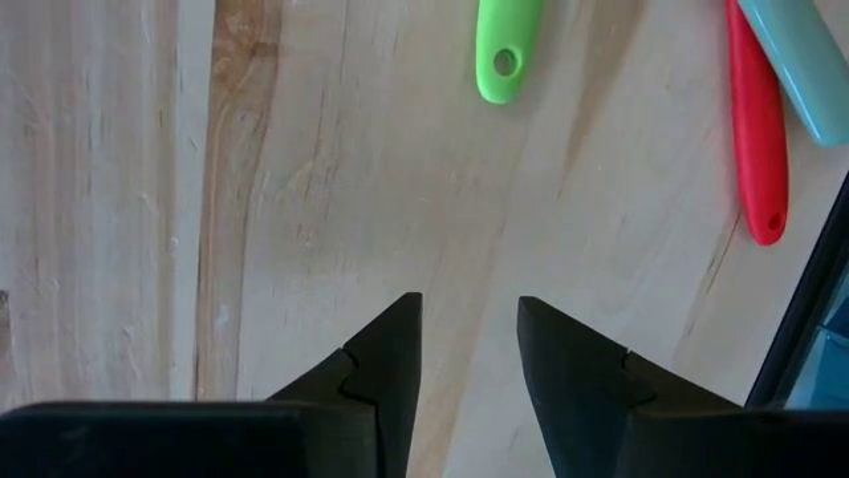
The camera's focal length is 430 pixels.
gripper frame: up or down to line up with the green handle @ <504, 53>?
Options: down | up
up
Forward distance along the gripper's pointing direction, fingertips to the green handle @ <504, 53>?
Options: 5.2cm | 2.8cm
2.8cm
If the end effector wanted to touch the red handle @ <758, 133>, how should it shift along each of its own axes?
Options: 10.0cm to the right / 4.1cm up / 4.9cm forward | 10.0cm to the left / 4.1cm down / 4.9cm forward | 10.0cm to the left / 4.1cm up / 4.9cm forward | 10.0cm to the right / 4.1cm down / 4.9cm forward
10.0cm to the right / 4.1cm up / 4.9cm forward
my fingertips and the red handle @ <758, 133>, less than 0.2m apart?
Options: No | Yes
Yes
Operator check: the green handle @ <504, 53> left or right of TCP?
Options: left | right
right
